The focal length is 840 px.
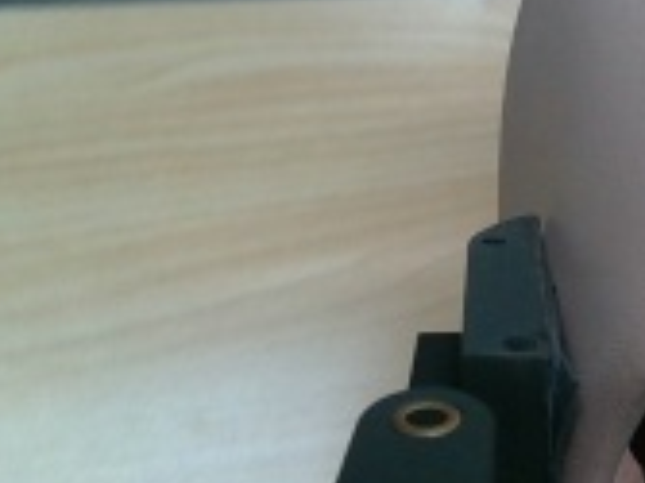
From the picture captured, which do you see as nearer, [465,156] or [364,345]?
[364,345]

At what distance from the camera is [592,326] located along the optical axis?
8.3cm

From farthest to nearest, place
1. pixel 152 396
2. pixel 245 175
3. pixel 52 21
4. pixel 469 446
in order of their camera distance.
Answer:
pixel 52 21, pixel 245 175, pixel 152 396, pixel 469 446

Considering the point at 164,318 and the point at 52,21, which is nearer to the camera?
the point at 164,318

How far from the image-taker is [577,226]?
0.09m

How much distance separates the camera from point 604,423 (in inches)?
3.15

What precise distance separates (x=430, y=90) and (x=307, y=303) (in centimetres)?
10.0

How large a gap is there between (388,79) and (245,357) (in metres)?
0.12

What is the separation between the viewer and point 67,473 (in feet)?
0.89

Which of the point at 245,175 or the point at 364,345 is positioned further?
the point at 245,175

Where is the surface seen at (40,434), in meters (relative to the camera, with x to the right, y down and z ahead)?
(-0.083, 0.059, 0.276)

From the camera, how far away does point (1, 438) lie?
0.905 feet

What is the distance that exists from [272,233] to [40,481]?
10.5cm

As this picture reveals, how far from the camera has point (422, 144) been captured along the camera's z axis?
1.050 ft

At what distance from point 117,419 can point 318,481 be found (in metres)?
0.07

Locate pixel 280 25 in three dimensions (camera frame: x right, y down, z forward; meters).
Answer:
(-0.015, -0.084, 0.341)

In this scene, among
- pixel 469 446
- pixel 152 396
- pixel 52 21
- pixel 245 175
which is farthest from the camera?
pixel 52 21

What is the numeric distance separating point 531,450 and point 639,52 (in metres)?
0.04

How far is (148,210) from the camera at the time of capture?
1.009 feet

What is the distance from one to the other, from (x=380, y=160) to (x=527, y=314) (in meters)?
0.24

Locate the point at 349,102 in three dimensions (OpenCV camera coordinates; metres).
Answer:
(0.012, -0.053, 0.327)

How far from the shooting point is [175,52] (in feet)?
1.10

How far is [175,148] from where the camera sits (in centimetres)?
31.8
